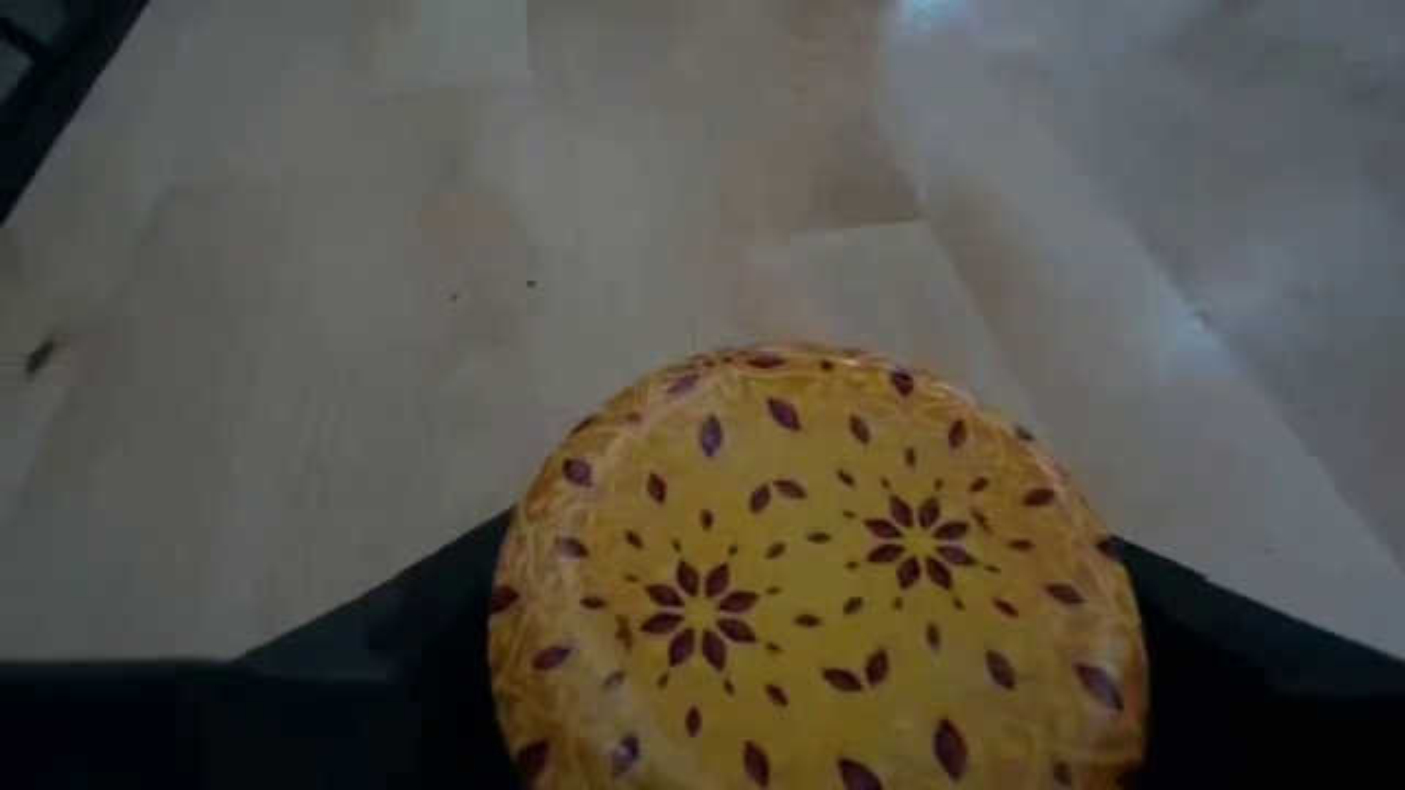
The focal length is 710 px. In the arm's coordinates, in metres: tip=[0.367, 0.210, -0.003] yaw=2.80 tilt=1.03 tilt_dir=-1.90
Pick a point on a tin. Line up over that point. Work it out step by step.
Tin: pixel (813, 573)
Going straight down, the gripper lands at: (773, 520)
Offset right in the image ≈ 0.000 m
Offset up in the image ≈ -0.024 m
Image right, in the arm's axes = (cos(yaw), sin(yaw)) = (cos(2.80), sin(2.80)) = (-0.942, 0.335)
Image up, in the arm's axes = (-sin(yaw), cos(yaw)) = (-0.335, -0.942)
Move = offset right × image right + offset up × image up = 0.000 × (-0.942, 0.335) + (-0.024) × (-0.335, -0.942) = (0.008, 0.023) m
New position = tip + move = (0.367, 0.210) + (0.008, 0.023) = (0.375, 0.233) m
Length of the move = √(0.008² + 0.023²) = 0.024 m
Already lined up (within 0.02 m)? 0.024 ≥ 0.02, so no
